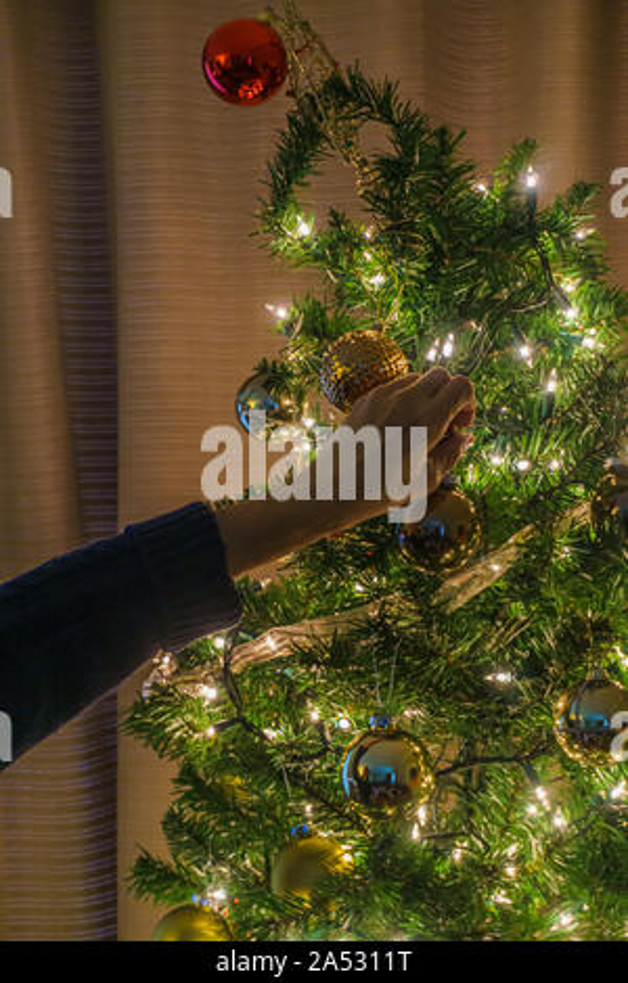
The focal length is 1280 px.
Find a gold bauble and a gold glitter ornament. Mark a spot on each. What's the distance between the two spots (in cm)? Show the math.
Gold bauble: at (386, 768), depth: about 96.0 cm
Gold glitter ornament: at (442, 532), depth: about 94.8 cm
Gap in the image plane: about 18.3 cm
Depth gap = 96.0 - 94.8 = 1.2 cm
Total distance = sqrt(gap in the image plane^2 + depth gap^2) = sqrt(18.3^2 + 1.2^2) = 18.3 cm
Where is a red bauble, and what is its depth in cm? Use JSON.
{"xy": [245, 61], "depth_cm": 99.2}
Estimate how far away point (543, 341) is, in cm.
106.9
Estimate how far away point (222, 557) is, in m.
0.815
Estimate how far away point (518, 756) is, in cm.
102.5
